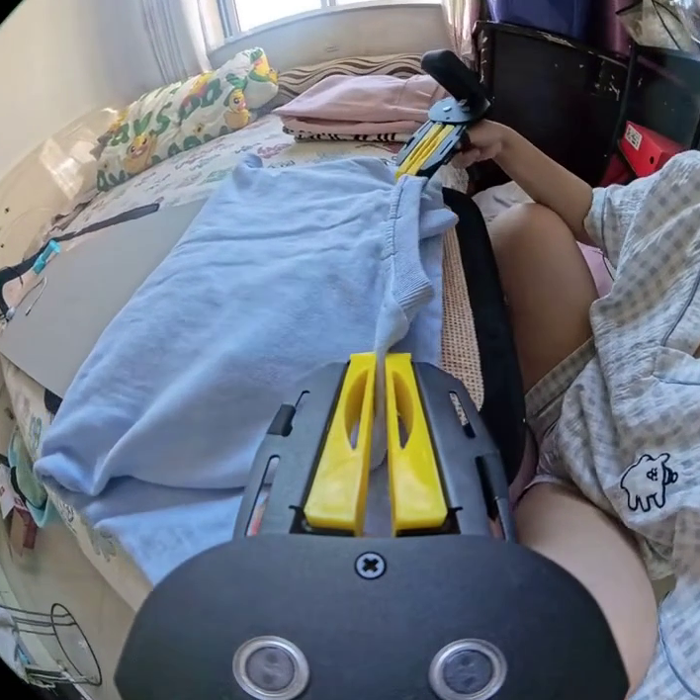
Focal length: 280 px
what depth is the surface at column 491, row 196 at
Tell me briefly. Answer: 103.5 cm from the camera.
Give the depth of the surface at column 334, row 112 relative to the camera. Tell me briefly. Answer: About 61.0 cm.
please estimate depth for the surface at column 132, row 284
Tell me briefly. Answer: 41.7 cm, roughly.
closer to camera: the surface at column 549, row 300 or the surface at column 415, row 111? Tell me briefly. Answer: Looks like the surface at column 549, row 300.
